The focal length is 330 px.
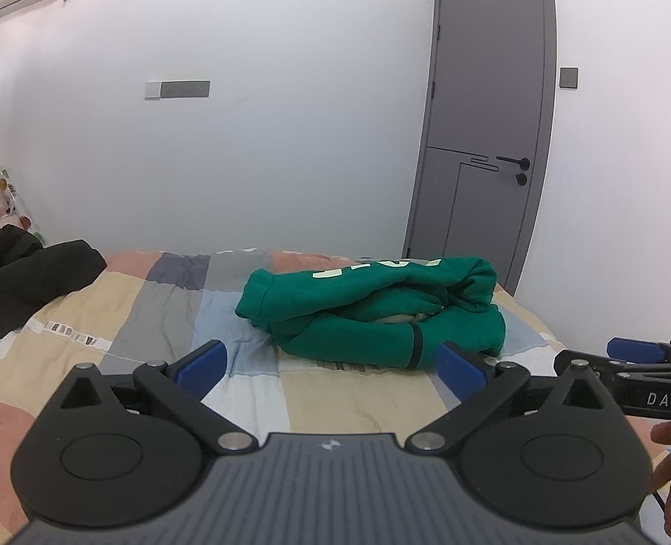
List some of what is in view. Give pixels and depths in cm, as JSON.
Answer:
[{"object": "green hoodie", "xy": [372, 316], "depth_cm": 55.3}, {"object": "patchwork bed cover", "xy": [128, 308], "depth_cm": 63.1}]

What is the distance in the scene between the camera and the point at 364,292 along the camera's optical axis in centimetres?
54.8

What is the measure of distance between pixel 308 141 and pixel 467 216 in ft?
3.261

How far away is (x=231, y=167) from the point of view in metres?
1.684

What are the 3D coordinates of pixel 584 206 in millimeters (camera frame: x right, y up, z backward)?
(1015, 272, -1031)

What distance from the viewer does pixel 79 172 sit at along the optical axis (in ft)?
4.394

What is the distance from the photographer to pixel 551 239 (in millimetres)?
1205

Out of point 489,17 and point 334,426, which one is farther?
point 489,17

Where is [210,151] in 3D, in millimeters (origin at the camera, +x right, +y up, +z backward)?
(-678, 661, -1601)

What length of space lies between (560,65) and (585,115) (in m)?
0.279

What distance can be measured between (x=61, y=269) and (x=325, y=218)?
5.116ft

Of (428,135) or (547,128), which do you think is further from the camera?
(428,135)

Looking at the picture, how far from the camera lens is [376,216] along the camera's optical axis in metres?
2.133

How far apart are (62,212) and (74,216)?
0.305ft

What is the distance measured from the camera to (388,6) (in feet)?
4.986

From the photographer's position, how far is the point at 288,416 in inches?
17.87

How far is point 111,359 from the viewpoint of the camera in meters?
0.473

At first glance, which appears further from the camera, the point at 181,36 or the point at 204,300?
the point at 181,36
